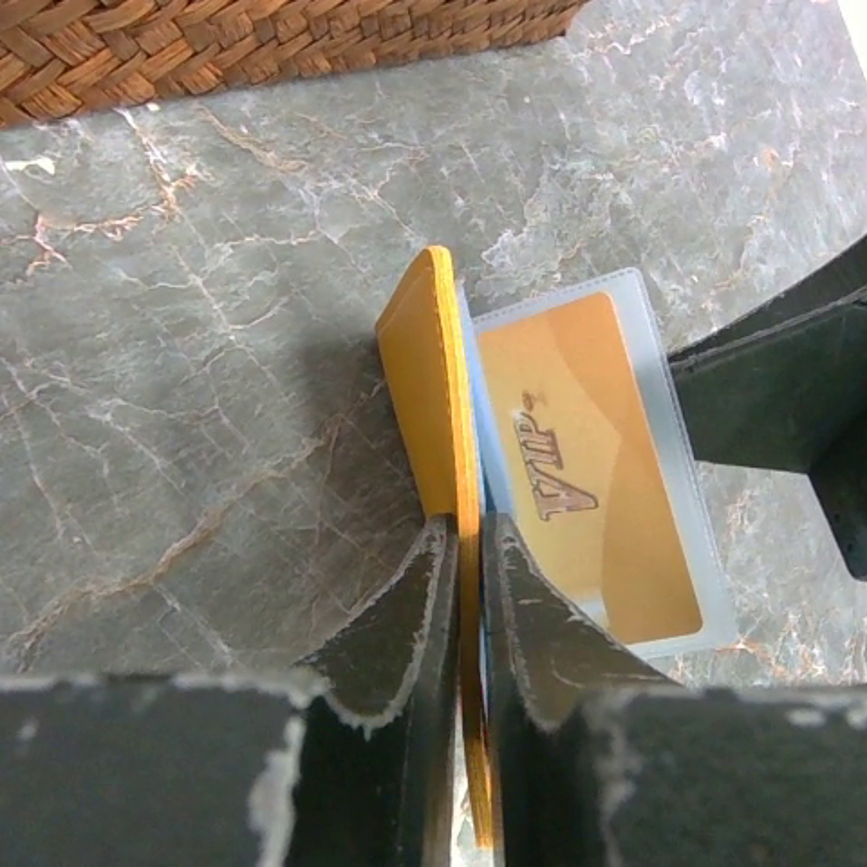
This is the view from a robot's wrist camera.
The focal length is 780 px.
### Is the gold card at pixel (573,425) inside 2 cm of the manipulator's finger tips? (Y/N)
N.

